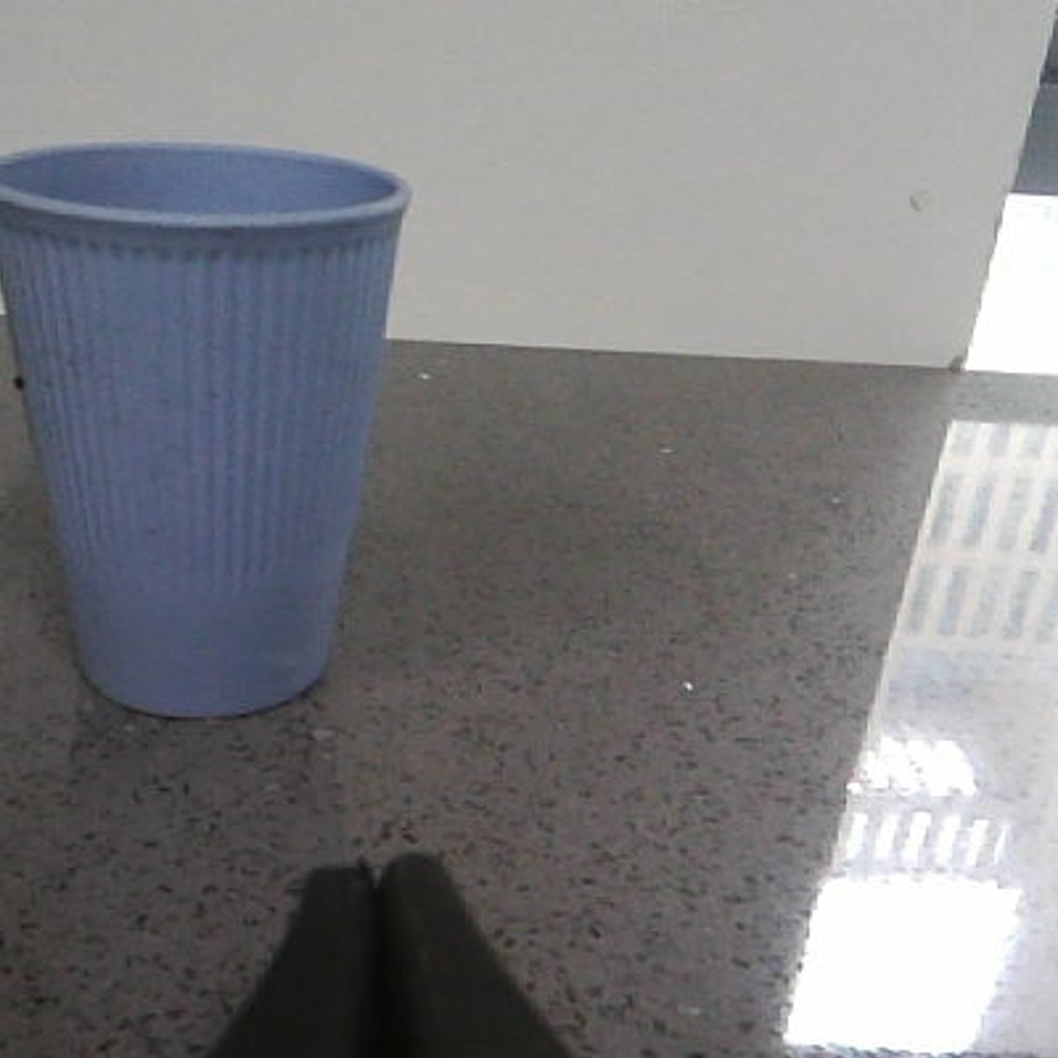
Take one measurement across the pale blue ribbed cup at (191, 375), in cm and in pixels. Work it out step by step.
Actual span: about 12.4 cm
Endpoints: (191, 146), (191, 715)
Apparent span = 715 - 146 = 569 px
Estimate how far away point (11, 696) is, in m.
0.28
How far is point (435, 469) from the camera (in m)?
0.42
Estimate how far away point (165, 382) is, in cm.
22.5
